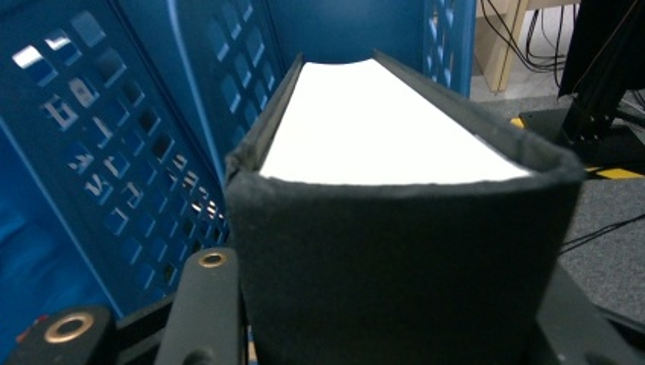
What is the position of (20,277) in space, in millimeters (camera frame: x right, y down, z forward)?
(-148, 47, 161)

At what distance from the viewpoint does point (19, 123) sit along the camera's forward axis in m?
0.128

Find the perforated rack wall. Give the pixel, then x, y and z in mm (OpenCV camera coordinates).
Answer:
(114, 152), at (-112, -16, 178)

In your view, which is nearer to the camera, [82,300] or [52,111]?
[52,111]

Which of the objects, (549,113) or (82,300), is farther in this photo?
(549,113)

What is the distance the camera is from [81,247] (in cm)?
15.1

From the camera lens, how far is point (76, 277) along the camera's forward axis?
186 mm

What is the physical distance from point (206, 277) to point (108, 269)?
12.4 centimetres

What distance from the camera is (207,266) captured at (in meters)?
0.078

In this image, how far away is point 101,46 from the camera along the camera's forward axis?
0.167 m

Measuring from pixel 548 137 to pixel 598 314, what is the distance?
1.346 metres

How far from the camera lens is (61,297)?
17.8 centimetres

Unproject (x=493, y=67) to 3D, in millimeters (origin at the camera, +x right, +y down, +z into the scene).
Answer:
(727, -485, 1386)

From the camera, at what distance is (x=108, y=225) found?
7.02 inches

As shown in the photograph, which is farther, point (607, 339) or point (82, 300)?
point (82, 300)

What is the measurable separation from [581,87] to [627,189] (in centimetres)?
34.5

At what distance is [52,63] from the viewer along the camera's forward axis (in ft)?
0.469
